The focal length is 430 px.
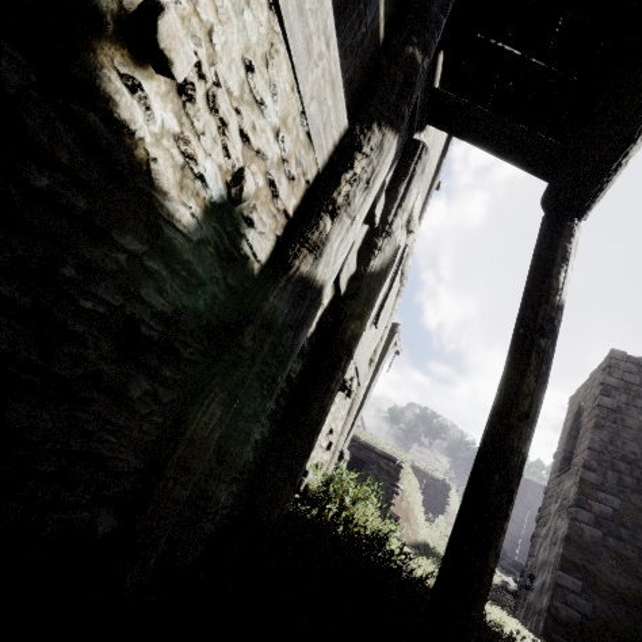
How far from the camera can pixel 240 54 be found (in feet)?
5.77

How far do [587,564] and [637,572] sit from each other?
1.39 meters

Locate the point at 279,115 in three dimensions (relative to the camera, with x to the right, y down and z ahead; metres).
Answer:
(-0.20, -1.02, 2.15)

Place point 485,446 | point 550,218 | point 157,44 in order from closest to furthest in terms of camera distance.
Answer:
point 157,44
point 485,446
point 550,218

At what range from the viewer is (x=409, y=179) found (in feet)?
17.1

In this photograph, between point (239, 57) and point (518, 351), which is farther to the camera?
point (518, 351)

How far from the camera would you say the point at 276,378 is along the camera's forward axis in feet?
8.46

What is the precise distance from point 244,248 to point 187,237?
47 cm

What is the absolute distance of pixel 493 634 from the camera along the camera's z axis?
596cm

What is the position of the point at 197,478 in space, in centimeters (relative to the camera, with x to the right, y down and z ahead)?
(-64, 82, 226)

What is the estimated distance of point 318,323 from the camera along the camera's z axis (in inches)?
171

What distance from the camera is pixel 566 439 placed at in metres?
18.9

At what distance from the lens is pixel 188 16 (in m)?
1.47

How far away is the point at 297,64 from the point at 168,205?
1.00 meters

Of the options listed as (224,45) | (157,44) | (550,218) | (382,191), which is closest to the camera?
(157,44)

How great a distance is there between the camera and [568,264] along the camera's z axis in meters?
4.57

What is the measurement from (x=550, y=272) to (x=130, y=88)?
4384 mm

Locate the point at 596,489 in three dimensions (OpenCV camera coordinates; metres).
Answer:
(9.33, 5.71, 14.47)

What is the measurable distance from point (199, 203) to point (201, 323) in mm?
611

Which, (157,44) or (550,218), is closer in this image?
(157,44)

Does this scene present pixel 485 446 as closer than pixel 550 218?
Yes

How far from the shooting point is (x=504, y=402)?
163 inches

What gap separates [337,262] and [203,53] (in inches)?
58.9
